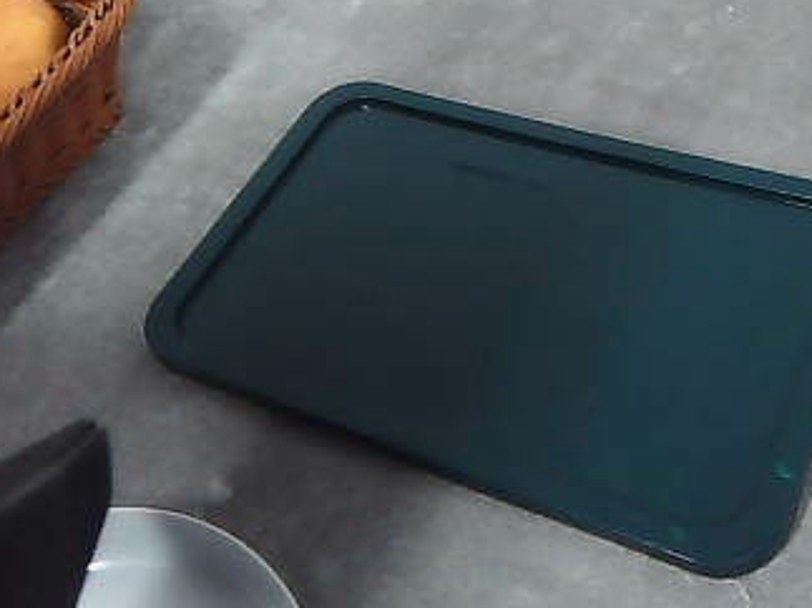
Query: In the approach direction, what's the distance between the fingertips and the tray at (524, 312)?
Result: ~28.2 cm
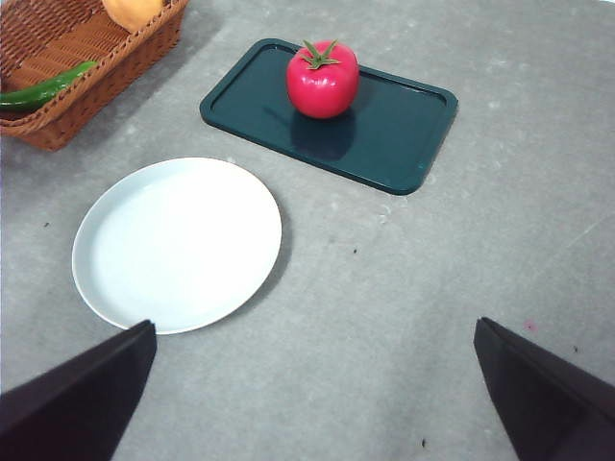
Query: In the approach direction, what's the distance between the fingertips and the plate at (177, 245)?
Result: ~26.6 cm
